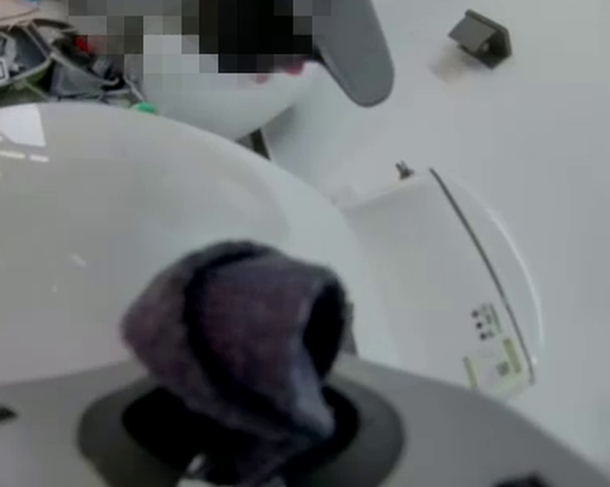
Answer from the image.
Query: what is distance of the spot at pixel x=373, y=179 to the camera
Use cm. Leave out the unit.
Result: 83.1
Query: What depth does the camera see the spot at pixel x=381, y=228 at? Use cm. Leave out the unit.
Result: 40.9
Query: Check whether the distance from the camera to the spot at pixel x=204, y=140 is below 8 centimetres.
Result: no
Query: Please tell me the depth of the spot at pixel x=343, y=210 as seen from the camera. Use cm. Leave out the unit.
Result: 44.6
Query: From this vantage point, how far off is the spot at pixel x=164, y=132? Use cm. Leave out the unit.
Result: 16.5
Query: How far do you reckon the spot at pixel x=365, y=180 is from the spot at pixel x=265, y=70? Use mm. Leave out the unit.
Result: 768
